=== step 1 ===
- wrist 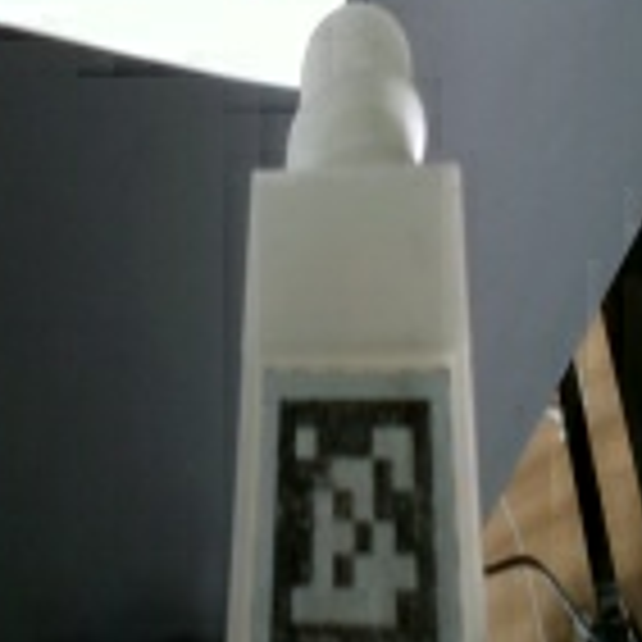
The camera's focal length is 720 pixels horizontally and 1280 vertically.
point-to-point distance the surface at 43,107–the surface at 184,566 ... 20 cm.
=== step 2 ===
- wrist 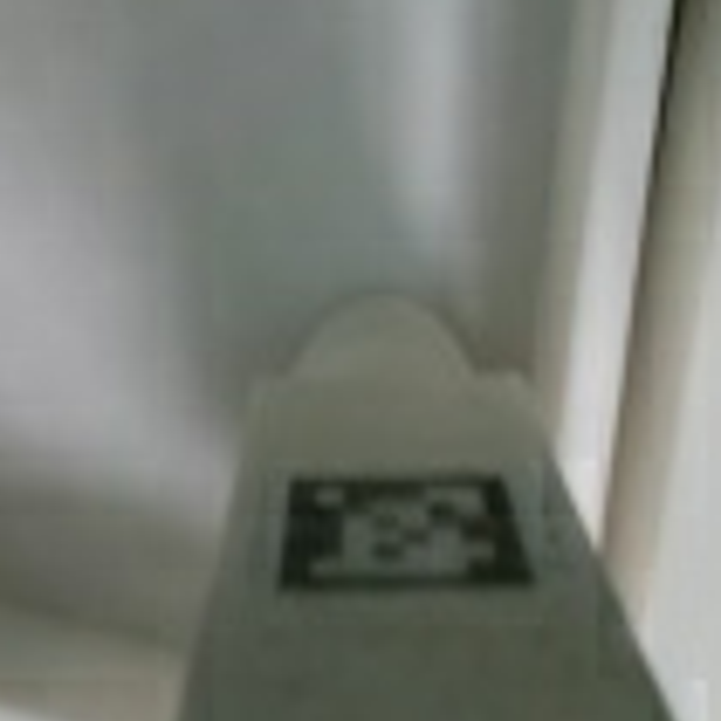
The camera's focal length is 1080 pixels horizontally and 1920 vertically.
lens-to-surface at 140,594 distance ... 16 cm.
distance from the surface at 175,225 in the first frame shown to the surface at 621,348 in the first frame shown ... 125 cm.
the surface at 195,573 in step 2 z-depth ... 16 cm.
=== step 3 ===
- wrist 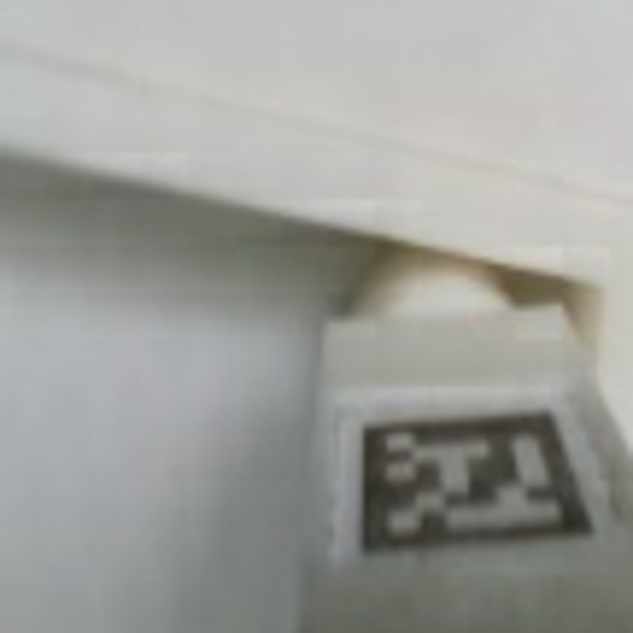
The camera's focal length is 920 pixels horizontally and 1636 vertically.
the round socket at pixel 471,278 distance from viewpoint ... 12 cm.
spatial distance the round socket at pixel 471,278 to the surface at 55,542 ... 7 cm.
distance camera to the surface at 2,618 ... 15 cm.
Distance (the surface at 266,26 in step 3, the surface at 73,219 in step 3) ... 5 cm.
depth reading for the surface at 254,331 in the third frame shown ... 15 cm.
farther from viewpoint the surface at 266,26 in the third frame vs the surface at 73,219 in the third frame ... The surface at 73,219 in the third frame.
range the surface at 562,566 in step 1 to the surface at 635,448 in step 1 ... 86 cm.
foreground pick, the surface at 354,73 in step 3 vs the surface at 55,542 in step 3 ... The surface at 354,73 in step 3.
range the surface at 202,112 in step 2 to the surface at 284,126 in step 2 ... 1 cm.
